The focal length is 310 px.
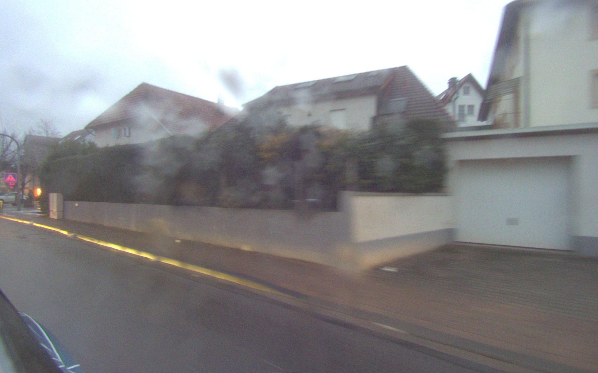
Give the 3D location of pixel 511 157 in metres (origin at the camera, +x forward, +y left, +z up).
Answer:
(7.42, -5.20, 0.65)

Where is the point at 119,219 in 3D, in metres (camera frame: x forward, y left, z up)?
(11.98, 6.73, -1.28)

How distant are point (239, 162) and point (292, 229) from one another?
318cm

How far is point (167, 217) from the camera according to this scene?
9674 mm

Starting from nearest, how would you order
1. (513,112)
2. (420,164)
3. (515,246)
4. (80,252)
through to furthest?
(420,164) → (515,246) → (80,252) → (513,112)

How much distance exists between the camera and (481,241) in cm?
775

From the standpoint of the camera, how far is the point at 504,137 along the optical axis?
24.0ft

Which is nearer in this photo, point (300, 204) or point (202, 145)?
point (300, 204)

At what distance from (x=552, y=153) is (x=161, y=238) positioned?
34.1 ft

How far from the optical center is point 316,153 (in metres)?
6.28

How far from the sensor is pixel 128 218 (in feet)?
38.0

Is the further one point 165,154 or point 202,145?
point 165,154

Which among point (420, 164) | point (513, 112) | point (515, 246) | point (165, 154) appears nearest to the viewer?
point (420, 164)

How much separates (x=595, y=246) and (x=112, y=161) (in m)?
14.6

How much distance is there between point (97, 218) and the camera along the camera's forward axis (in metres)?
13.6

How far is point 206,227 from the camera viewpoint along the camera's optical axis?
834 centimetres

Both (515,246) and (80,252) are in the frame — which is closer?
(515,246)

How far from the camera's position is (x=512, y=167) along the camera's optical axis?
7.46m

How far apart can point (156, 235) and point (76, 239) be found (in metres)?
2.67

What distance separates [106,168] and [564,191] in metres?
14.6

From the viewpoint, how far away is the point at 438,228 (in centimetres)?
729

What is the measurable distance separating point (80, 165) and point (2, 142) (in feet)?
71.8

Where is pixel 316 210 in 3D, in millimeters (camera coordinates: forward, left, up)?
(6050, -439, -481)
